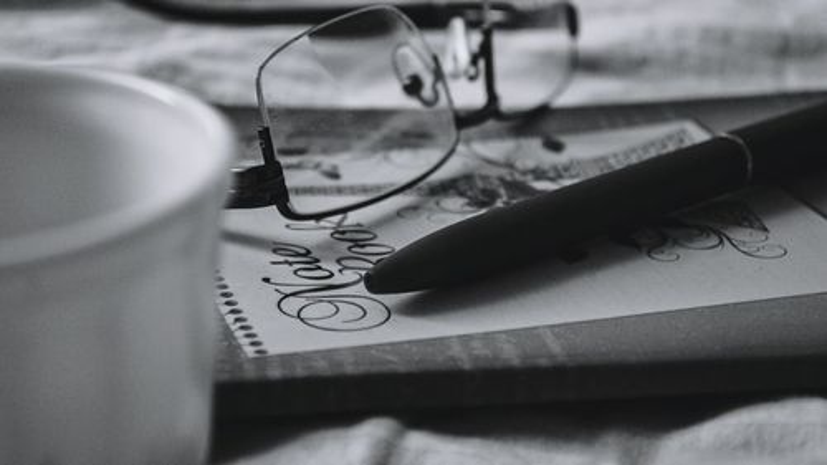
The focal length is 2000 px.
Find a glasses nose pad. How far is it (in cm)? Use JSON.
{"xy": [415, 75], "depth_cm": 39.0}
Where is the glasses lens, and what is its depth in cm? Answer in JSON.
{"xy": [356, 110], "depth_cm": 38.6}
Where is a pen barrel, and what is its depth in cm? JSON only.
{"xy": [561, 217], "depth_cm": 32.0}
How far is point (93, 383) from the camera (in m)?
0.229
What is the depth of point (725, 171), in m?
0.341
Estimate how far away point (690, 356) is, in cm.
29.1
